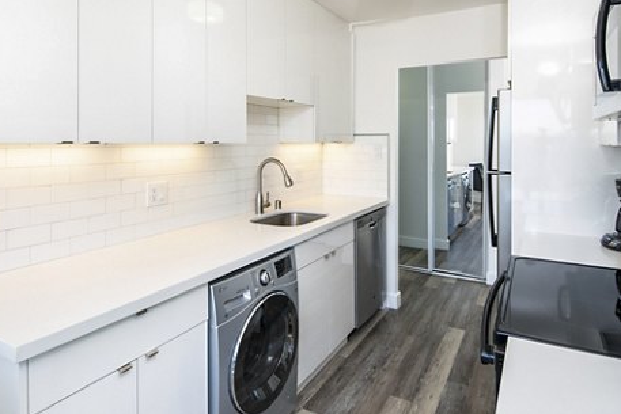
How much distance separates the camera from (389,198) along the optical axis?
3.32 m

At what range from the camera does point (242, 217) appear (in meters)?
2.59

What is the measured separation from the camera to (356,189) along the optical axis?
3437mm

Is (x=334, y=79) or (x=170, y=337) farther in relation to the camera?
(x=334, y=79)

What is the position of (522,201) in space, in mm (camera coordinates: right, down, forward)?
(1169, -32, 2206)

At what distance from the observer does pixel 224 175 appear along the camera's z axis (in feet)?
8.26

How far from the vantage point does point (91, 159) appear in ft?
5.82

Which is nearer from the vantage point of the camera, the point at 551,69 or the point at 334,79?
the point at 551,69

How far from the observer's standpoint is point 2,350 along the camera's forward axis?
1017 mm

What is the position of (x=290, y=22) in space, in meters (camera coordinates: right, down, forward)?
(-0.13, -1.17, 2.53)

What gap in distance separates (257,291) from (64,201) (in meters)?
0.85

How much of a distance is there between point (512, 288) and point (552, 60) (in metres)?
1.40

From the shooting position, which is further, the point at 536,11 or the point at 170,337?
the point at 536,11

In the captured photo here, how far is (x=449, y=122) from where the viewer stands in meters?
4.19

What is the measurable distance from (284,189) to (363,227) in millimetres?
662

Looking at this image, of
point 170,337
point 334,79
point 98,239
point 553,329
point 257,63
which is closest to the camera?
point 553,329

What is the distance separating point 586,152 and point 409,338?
165 cm

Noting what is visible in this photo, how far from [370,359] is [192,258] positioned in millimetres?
1501

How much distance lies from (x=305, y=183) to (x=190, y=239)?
1.45m

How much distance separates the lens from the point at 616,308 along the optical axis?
3.89 feet

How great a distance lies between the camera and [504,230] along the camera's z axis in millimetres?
2296

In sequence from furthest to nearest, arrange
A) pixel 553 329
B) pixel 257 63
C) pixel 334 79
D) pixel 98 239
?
pixel 334 79
pixel 257 63
pixel 98 239
pixel 553 329

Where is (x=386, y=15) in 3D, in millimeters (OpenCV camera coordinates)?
(599, -1506, 3093)
